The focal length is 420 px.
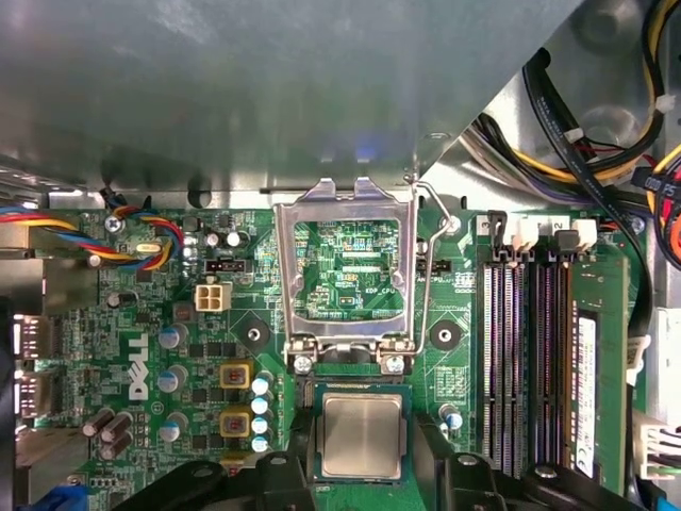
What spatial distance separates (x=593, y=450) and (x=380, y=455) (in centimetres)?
7.4

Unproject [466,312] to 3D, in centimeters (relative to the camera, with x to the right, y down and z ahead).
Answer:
(5.0, 2.1, 16.8)

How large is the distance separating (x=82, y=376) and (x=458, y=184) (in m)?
0.17

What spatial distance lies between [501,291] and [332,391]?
76 mm

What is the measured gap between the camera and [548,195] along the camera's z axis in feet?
0.53

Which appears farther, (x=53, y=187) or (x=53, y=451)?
(x=53, y=187)

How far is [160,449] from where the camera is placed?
0.554 ft

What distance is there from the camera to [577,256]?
154 mm

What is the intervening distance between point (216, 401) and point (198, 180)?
0.09 metres

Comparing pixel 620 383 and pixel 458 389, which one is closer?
pixel 620 383

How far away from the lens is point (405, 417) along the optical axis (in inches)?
6.35

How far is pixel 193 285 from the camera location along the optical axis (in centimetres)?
16.9

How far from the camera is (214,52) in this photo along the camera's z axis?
59 millimetres

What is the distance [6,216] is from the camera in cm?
9.4

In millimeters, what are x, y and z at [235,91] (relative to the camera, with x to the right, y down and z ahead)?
(-18, -30, 73)

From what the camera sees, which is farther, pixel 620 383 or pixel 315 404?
pixel 315 404

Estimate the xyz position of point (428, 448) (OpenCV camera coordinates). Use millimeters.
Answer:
(27, 59, 131)

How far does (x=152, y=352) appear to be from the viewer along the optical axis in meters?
0.17

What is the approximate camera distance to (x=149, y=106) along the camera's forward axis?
0.08 m

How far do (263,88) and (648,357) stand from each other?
0.19 metres

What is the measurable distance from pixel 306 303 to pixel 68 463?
107 millimetres
